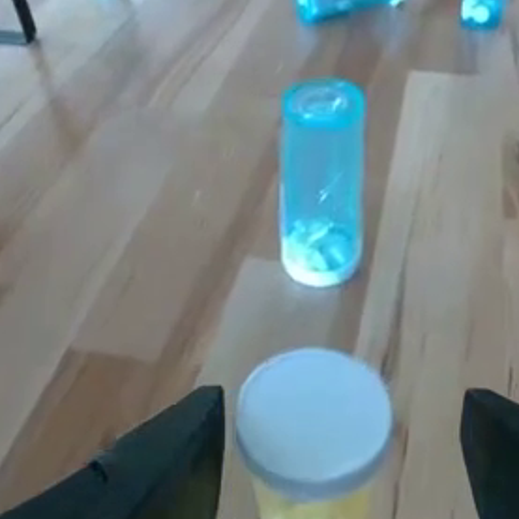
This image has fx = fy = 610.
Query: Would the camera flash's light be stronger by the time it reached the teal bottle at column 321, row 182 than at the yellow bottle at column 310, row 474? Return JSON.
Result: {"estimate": "no"}
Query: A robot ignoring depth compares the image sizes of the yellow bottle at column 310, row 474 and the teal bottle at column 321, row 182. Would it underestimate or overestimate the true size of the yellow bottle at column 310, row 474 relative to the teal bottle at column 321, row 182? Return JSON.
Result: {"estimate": "overestimate"}
